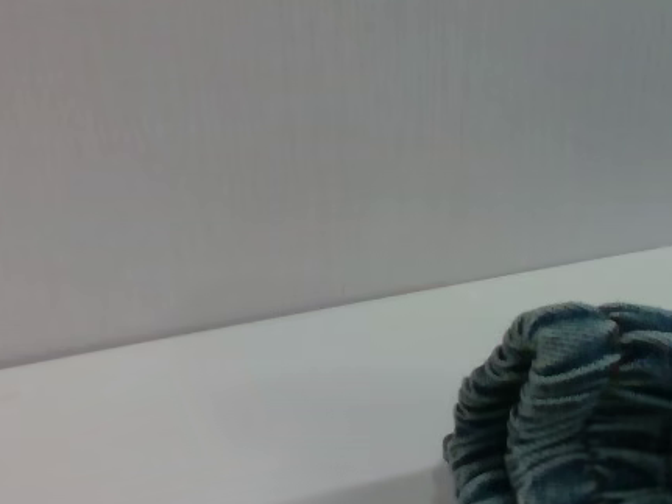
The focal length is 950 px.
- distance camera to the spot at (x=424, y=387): 31 cm
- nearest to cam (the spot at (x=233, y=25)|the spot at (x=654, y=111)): the spot at (x=233, y=25)
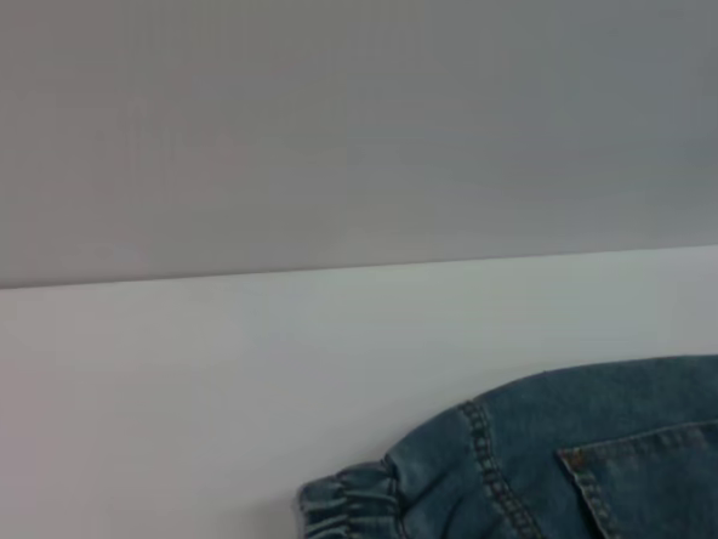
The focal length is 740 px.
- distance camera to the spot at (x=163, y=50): 33 cm
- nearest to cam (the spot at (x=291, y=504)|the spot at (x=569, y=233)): the spot at (x=291, y=504)
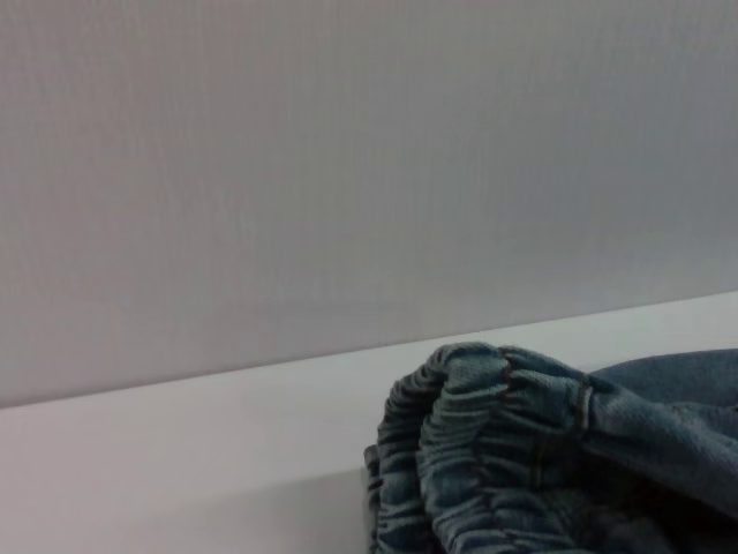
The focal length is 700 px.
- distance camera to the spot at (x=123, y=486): 27 cm
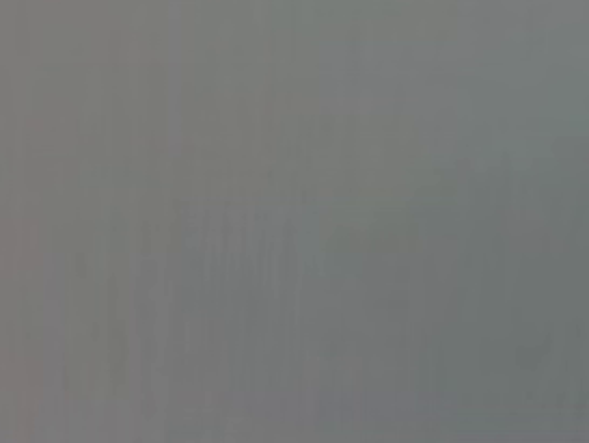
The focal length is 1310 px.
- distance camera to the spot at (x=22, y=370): 33 cm
